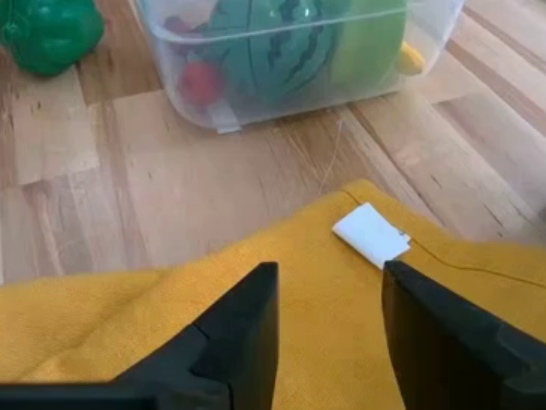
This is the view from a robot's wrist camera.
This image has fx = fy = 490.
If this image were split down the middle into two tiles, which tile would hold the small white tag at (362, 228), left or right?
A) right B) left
A
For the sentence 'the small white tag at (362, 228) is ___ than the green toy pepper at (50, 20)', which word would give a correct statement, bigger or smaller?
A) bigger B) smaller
B
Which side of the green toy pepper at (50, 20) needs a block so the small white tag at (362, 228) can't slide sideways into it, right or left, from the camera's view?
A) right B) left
A
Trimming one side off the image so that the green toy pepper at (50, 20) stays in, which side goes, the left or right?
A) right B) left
A
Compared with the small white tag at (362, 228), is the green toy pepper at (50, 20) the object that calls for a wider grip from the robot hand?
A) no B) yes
B
